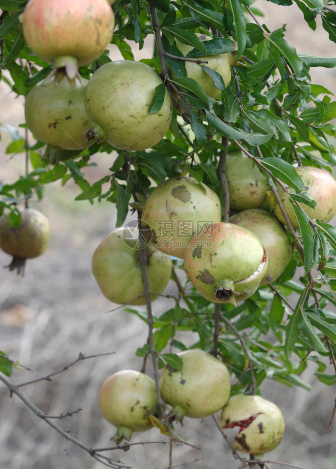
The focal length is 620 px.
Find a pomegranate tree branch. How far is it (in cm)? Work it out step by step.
Location: (63, 369)
Opposite edges: (18, 387), (114, 351)
Apparent span = √((114 - 18)² + (387 - 351)²) = 103 px
Actual span ≈ 10.6 cm
Depth = focal length × actual span / apparent span = 620 × 10.6 / 103 = 63.8 cm
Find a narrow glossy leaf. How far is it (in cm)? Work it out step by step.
Location: (295, 324)
Opposite edges: (286, 357), (307, 283)
Apparent span = √((307 - 286)² + (357 - 283)²) = 77 px
Actual span ≈ 7.7 cm
Depth = focal length × actual span / apparent span = 620 × 7.7 / 77 = 62.0 cm
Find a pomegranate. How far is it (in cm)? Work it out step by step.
Location: (58, 115)
Opposite edges: (55, 75), (57, 162)
Apparent span = √((57 - 55)² + (162 - 75)²) = 87 px
Actual span ≈ 8.3 cm
Depth = focal length × actual span / apparent span = 620 × 8.3 / 87 = 59.1 cm
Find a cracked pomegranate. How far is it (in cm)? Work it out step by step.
Location: (225, 263)
Opposite edges: (184, 263), (267, 263)
Apparent span = 267 - 184 = 83 px
Actual span ≈ 7.2 cm
Depth = focal length × actual span / apparent span = 620 × 7.2 / 83 = 53.8 cm
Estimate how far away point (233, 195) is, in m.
0.635
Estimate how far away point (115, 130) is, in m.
0.518
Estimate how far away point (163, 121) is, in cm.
52.5
